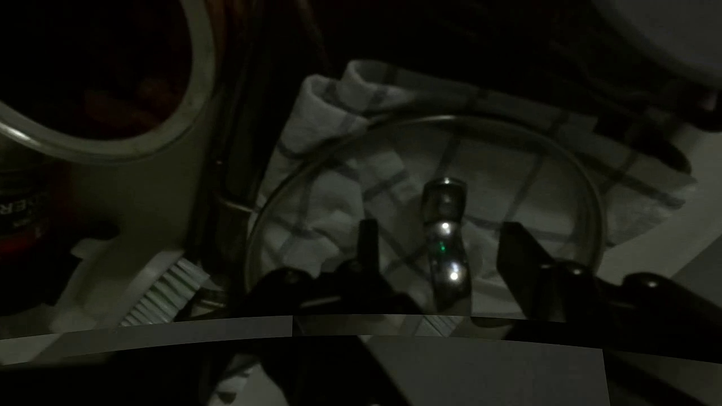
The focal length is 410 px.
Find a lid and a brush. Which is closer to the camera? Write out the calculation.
Lid: at (406, 214), depth ~ 17.6 cm
Brush: at (166, 294), depth ~ 21.3 cm
Compare the depths: 17.6 < 21.3
Closer: lid
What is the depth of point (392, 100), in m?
0.147
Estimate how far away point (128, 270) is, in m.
0.243
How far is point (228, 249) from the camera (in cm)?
23.5
